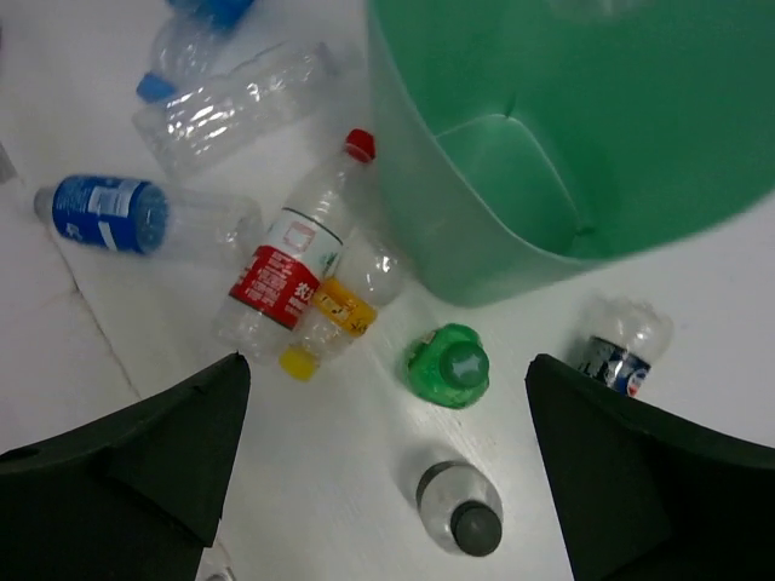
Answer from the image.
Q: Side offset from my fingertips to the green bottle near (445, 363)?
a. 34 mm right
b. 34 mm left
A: a
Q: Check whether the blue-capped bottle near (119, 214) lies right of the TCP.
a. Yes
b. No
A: b
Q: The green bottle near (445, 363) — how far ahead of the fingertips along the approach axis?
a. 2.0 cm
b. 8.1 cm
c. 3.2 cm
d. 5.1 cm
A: b
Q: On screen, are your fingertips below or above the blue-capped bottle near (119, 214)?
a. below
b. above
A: a
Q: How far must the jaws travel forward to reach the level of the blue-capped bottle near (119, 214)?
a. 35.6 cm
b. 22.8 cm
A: b
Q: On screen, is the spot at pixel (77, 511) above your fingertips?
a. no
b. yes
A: a
